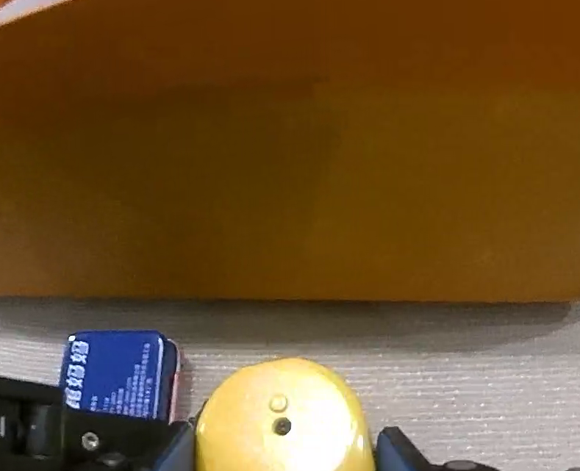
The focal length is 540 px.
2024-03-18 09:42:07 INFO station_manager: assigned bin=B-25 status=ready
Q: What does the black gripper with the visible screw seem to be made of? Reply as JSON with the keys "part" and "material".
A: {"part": "gripper", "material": "plastic or metal"}
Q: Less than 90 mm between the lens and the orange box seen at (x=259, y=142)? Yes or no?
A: no
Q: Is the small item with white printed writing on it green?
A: No, it is blue.
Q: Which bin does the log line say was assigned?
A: The log line says bin B-25 was assigned.
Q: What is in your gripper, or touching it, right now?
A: A rounded, shiny yellow object
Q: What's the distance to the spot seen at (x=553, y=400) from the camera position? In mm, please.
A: 144
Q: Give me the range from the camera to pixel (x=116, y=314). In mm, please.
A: 211
